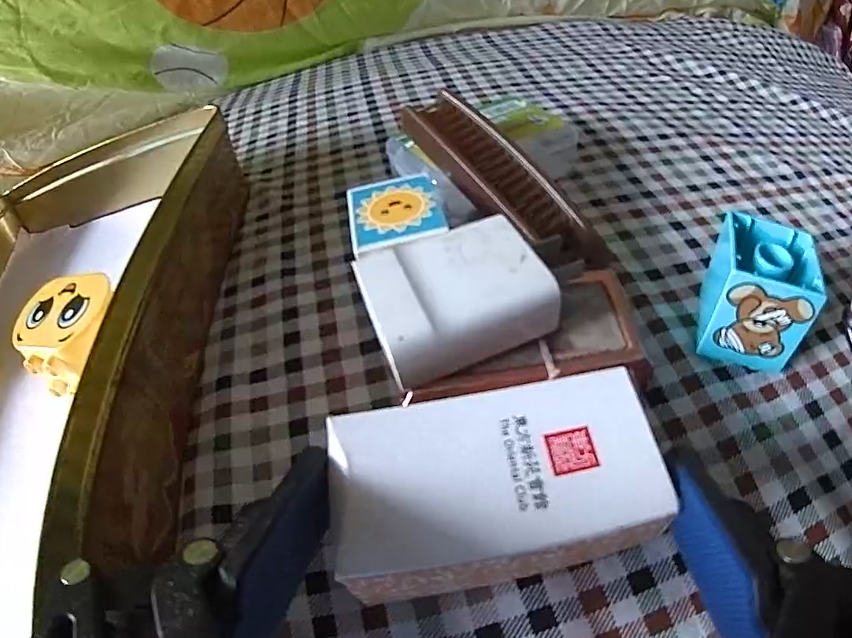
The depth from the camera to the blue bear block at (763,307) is 12 centimetres.
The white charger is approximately 5 centimetres in width.
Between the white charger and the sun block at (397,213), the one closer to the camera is the white charger.
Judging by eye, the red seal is 10 centimetres from the camera.
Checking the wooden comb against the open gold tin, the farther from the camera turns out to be the wooden comb.
